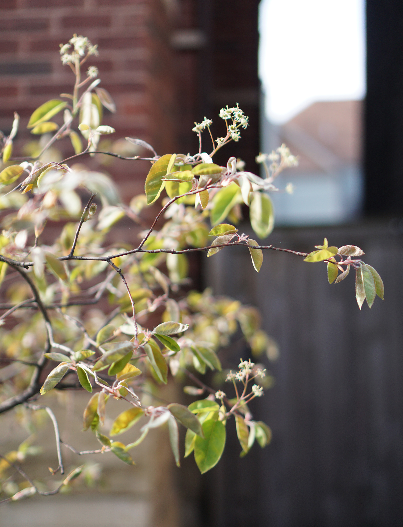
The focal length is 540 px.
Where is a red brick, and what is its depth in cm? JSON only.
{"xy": [86, 21], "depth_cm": 228.2}
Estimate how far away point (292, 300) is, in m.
2.953
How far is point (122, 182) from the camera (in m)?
2.317
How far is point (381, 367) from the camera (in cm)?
287.2
